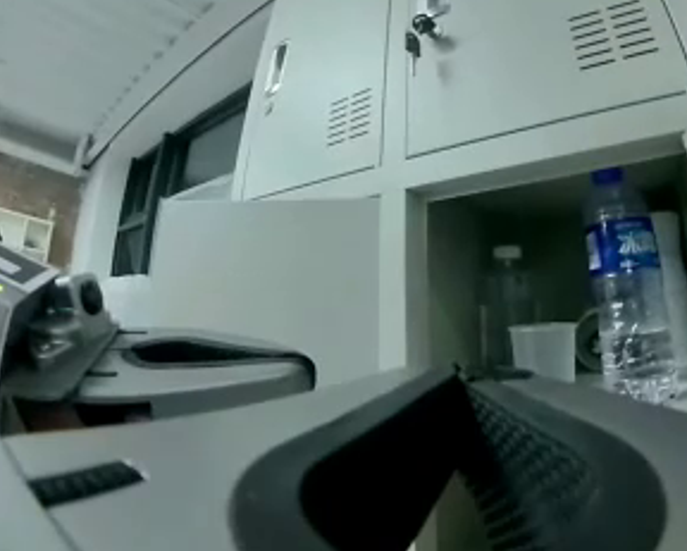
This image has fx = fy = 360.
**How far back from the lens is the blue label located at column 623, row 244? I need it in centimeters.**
25

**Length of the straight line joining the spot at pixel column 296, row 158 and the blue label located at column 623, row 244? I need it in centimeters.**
39

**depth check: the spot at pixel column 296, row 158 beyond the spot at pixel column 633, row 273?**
Yes.

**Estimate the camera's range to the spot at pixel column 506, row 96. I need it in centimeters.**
26

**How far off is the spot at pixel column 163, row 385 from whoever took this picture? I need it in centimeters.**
16

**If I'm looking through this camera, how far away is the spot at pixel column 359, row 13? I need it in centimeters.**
41

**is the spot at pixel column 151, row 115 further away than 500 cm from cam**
No.

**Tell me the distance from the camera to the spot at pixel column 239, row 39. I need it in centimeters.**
181

